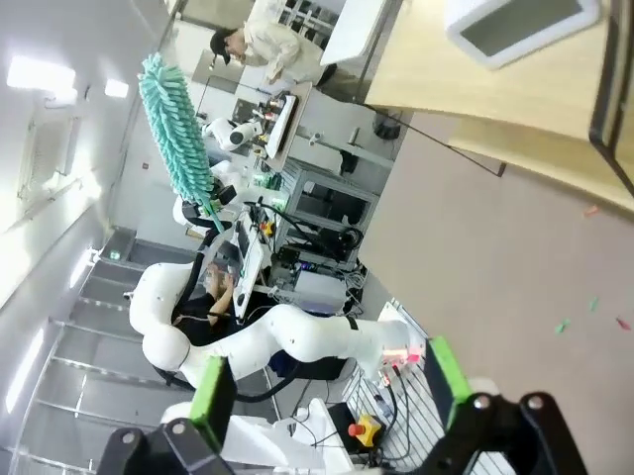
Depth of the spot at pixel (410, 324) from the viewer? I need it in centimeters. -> about 100.6 cm
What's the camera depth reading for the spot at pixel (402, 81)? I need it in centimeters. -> about 42.8 cm
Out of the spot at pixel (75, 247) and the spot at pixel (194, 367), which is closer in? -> the spot at pixel (194, 367)
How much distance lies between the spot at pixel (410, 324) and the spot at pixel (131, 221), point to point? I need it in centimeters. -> about 568.9 cm
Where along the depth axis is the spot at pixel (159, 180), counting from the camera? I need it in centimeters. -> about 543.8 cm
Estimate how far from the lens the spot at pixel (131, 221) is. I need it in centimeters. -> about 549.5 cm
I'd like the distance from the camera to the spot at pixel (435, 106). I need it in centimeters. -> about 35.7 cm
